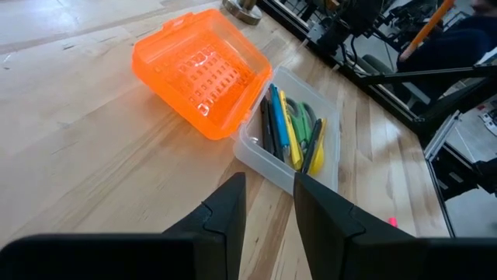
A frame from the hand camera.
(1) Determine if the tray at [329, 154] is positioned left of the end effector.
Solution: Nope
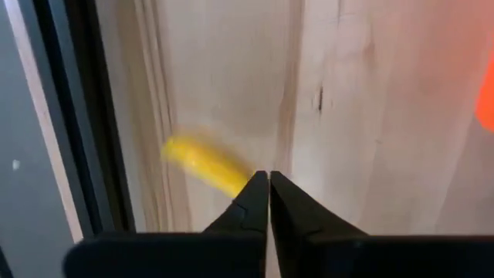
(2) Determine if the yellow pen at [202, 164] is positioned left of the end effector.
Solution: Yep
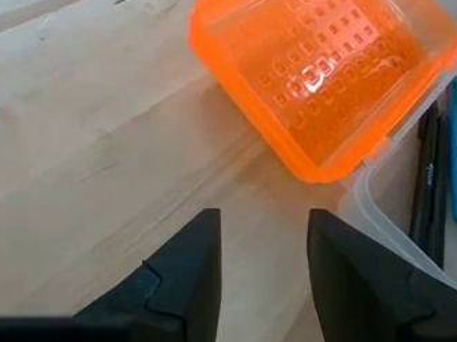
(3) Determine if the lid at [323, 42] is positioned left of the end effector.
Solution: Nope
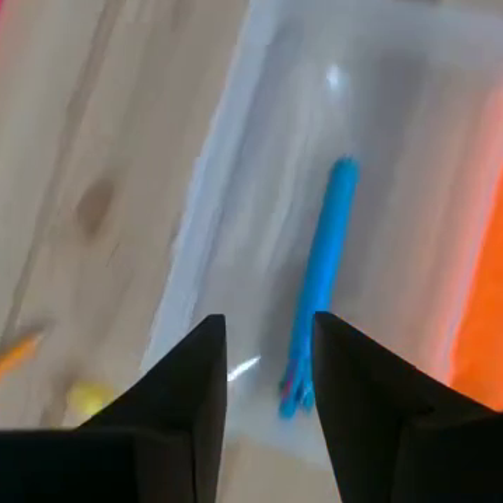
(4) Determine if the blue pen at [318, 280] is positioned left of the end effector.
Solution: Nope
